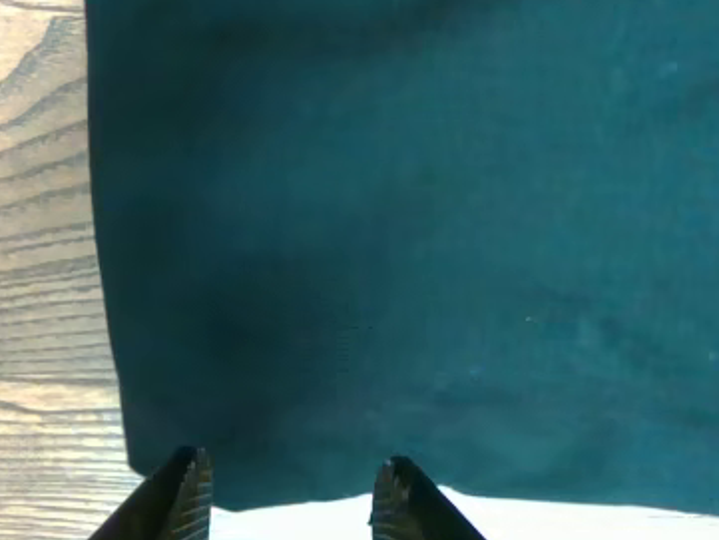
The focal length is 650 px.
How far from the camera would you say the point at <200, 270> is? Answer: 8.1 in.
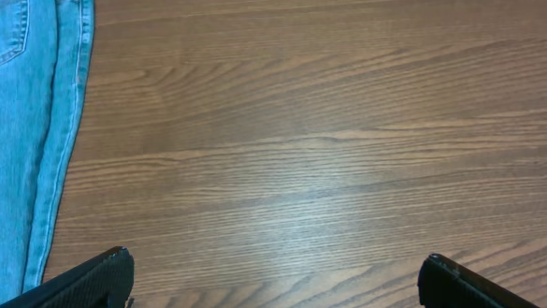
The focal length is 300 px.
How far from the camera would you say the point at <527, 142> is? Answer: 15.4 in.
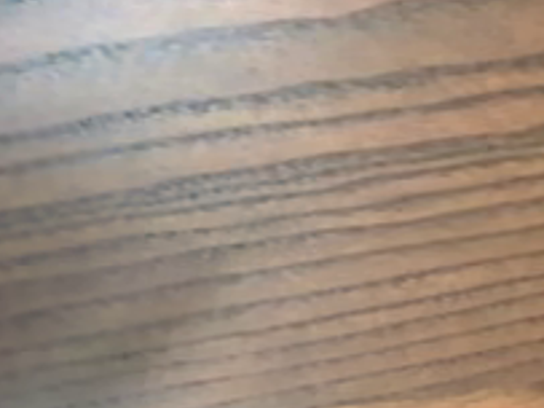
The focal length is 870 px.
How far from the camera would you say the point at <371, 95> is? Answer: 8.7 in.
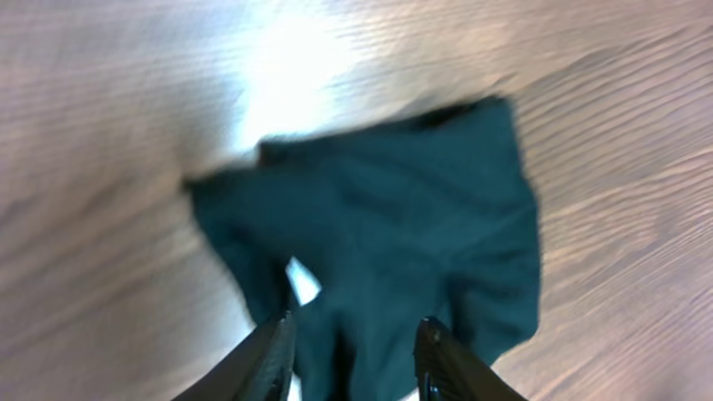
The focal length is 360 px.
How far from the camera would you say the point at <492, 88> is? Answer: 10.2 in.
